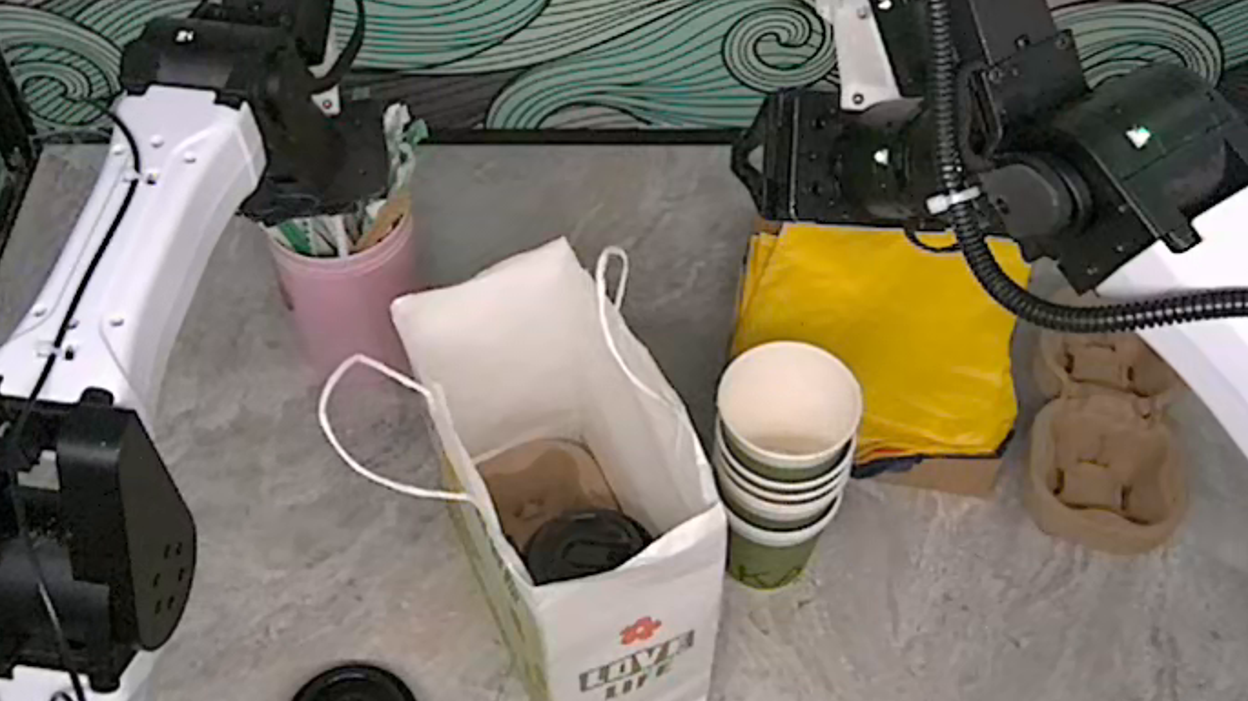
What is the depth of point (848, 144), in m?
0.636
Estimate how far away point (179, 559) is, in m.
0.588
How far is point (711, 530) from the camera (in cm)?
69.4
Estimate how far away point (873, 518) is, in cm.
98.4
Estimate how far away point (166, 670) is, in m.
0.912
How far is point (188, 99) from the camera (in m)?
0.637
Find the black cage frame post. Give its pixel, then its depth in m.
(0, 113), 1.219 m
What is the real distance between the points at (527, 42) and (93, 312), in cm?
68.5
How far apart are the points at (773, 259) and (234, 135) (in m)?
0.557
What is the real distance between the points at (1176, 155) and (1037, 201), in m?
0.053
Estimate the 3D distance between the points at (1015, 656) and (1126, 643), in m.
0.079
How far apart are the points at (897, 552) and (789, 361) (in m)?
0.220
